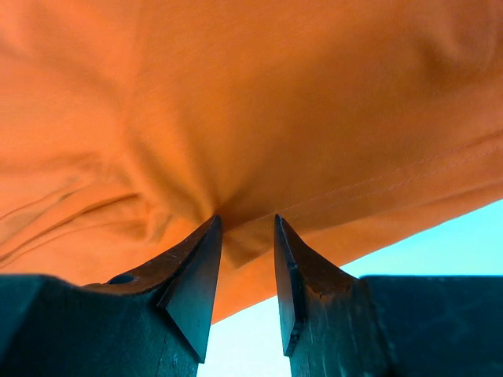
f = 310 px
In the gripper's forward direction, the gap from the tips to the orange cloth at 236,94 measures 0.028 meters.
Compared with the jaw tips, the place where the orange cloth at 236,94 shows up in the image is higher.
